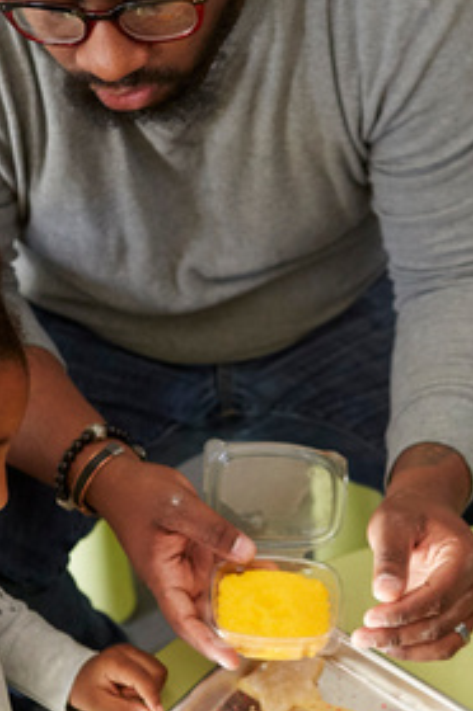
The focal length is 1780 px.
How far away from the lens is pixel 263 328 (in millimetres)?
1721

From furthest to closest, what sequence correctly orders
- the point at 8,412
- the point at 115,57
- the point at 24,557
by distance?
1. the point at 24,557
2. the point at 115,57
3. the point at 8,412

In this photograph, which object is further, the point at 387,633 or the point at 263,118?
the point at 263,118

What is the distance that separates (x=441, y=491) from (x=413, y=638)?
0.20 meters

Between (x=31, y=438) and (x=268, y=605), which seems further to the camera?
(x=31, y=438)

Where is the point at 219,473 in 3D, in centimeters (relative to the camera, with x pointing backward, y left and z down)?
(-137, 1, 9)

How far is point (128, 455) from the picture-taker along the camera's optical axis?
145 cm

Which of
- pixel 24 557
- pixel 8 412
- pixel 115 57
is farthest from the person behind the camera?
pixel 24 557

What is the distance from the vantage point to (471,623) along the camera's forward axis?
126cm

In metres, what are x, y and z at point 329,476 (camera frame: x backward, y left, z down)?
(-1.35, -0.07, 0.09)

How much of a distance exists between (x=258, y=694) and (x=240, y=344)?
0.54 meters

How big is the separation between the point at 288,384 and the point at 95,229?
262mm

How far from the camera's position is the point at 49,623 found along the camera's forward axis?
1.49 m

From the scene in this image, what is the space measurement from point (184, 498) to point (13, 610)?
164 millimetres

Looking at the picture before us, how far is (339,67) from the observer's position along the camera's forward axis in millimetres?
1525

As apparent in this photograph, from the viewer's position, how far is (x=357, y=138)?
157cm

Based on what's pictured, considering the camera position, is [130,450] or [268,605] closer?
[268,605]

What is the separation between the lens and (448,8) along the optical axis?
4.90ft

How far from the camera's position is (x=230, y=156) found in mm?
1560

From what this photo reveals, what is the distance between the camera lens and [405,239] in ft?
5.21

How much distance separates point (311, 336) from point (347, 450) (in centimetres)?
12

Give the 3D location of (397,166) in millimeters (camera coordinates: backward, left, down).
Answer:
(-1558, -141, -166)

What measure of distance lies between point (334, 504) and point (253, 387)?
40cm
